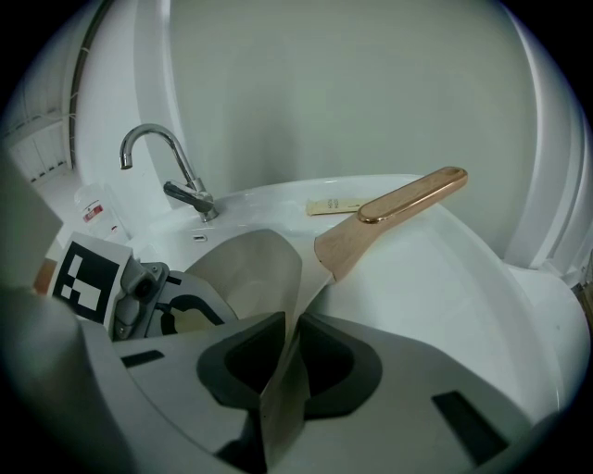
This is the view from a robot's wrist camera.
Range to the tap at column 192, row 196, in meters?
0.243 m

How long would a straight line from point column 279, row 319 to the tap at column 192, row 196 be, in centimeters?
29.0 cm

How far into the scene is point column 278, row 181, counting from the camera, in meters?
0.424 m

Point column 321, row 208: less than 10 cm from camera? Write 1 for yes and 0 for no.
0

